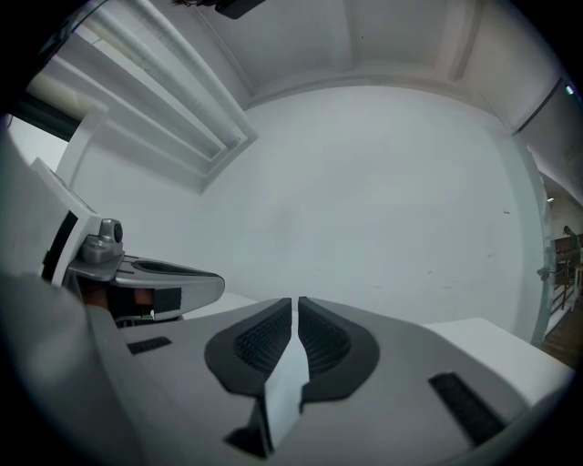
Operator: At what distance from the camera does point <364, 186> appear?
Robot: 63.0 cm.
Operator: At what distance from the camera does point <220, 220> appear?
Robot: 88.8 cm.
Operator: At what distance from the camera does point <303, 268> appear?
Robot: 67.6 cm.
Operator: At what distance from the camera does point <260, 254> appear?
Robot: 76.3 cm.
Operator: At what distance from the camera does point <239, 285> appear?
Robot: 78.3 cm.
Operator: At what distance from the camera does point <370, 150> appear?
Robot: 63.6 cm.
